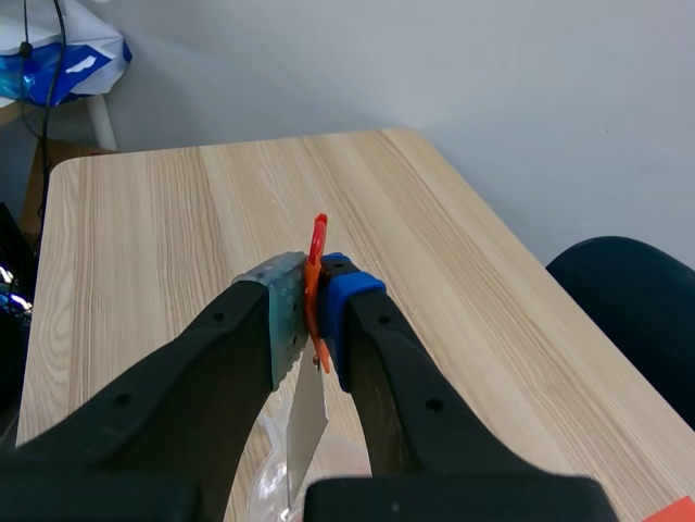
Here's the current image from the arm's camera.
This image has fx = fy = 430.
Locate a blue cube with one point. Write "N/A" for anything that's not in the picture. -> N/A
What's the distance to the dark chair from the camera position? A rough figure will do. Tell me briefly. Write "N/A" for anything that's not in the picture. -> I'd say 500 mm.
